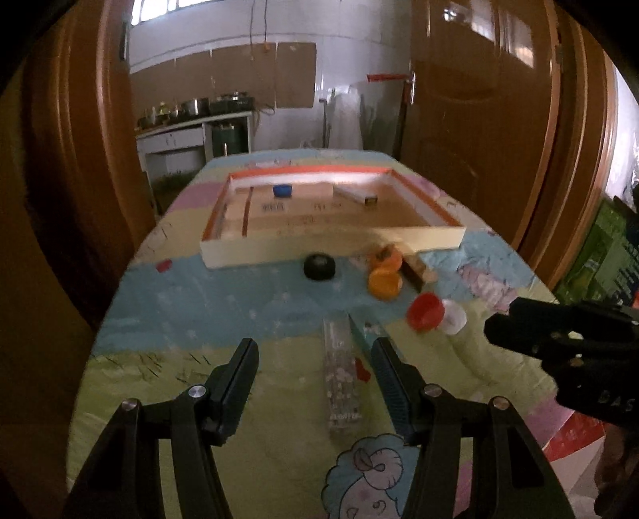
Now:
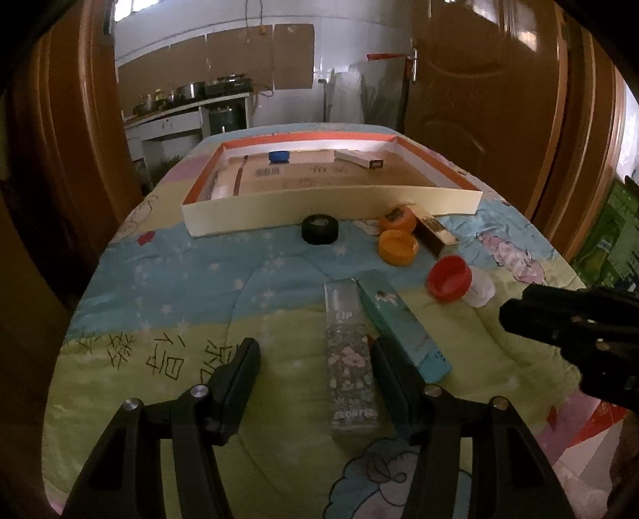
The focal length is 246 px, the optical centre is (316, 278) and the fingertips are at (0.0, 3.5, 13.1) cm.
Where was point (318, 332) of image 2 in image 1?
[318, 355]
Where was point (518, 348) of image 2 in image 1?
[485, 370]
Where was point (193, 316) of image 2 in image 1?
[216, 340]
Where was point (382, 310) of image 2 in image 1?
[368, 339]
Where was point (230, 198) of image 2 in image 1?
[242, 237]
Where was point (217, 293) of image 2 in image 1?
[235, 322]
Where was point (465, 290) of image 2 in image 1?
[440, 321]
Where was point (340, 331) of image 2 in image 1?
[335, 355]
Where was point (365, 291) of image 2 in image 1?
[355, 323]
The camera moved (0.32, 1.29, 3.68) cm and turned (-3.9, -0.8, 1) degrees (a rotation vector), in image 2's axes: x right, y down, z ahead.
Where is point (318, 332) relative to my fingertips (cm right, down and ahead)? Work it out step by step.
Match in image 1: (318, 355)
Lens distortion: small
Corrected for the turn = (318, 355) rotated by (3.9, 0.8, -1) degrees = (323, 337)
Shift in x = 323 - 318 = 5 px, too small to triangulate
Estimated depth: about 13.3 cm
Right of the camera = (x - centre x) * depth / focal length = (318 - 316) * 13.3 / 246 = 0.1 cm
Down from the camera = (y - centre y) * depth / focal length = (332 - 278) * 13.3 / 246 = 2.9 cm
From the fingertips = (right, down, depth) - fingertips = (0.1, 2.9, 13.3) - (0.0, 3.5, 13.1) = (0.1, -0.6, 0.2) cm
Is that point where the fingertips would close? yes
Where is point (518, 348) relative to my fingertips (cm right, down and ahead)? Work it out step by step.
Match in image 1: (485, 370)
Lens distortion: too large to triangulate
Estimated depth: about 11.7 cm
Right of the camera: about 13.4 cm
Down from the camera: about 4.6 cm
From the fingertips = (right, down, depth) - fingertips = (13.4, 4.6, 11.7) - (0.0, 3.5, 13.1) = (13.4, 1.1, -1.4) cm
Is that point where the fingertips would close? no
